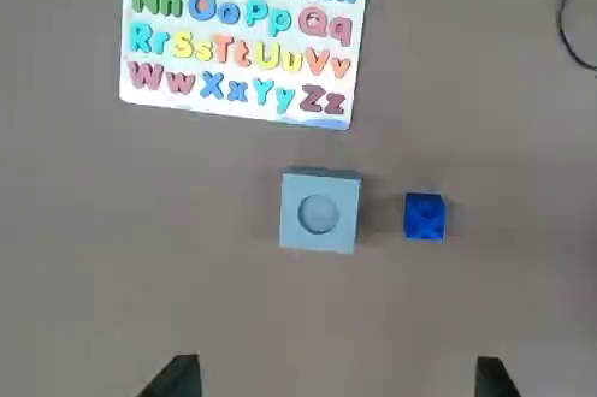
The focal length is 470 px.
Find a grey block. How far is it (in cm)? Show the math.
Pixel: (320, 209)
Endpoints: (280, 207), (357, 212)
Size in pixels = sqrt((357 - 280)^2 + (212 - 207)^2) = 77 px
Physical size ≈ 9.1 cm
Depth = focal length * physical size / size in pixels = 470 * 9.1 / 77 = 55.5 cm
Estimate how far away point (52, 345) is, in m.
0.681
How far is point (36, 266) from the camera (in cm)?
65.4
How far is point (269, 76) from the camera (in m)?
0.589
